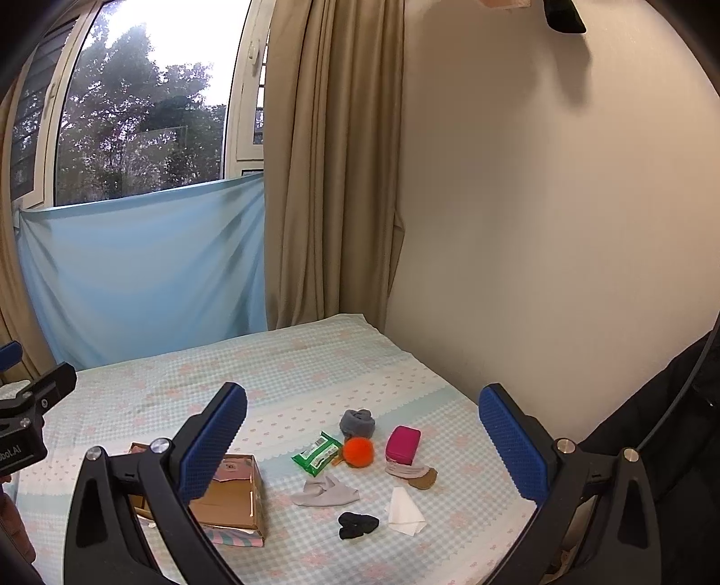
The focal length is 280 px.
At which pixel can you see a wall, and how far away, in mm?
[540, 225], 627 mm

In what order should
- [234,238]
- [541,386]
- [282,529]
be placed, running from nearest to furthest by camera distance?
[282,529]
[541,386]
[234,238]

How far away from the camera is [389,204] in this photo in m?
1.085

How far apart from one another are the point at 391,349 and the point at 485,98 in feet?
3.098

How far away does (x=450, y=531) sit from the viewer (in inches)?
15.92

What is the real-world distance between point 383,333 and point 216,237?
0.894 meters

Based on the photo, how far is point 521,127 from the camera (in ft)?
1.886

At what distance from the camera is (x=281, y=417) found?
0.681m

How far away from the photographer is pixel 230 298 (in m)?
1.134

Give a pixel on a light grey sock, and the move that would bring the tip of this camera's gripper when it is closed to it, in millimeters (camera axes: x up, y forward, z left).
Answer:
(325,493), offset (-371, 362, 78)

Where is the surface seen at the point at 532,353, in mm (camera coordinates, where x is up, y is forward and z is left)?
(-151, 719, -523)

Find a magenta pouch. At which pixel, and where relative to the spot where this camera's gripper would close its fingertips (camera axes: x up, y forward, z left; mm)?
[403, 444], offset (-298, 464, -99)

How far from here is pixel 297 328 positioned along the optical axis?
41.49 inches

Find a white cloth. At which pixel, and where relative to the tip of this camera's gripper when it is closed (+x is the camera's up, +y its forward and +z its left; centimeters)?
(405,513), offset (-40.1, 32.2, -9.2)

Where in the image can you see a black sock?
(359, 522)

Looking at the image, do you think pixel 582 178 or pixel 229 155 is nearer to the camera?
pixel 582 178

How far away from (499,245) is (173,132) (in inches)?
50.38

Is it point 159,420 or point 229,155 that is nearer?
point 159,420

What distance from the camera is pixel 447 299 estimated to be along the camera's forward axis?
994 millimetres

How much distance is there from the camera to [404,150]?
1.000 meters

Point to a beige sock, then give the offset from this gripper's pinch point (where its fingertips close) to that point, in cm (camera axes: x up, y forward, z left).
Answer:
(412, 475), offset (-35.6, 41.0, -11.6)

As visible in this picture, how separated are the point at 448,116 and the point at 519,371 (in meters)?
0.896

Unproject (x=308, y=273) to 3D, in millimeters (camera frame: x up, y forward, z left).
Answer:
(119, 1076, 208)
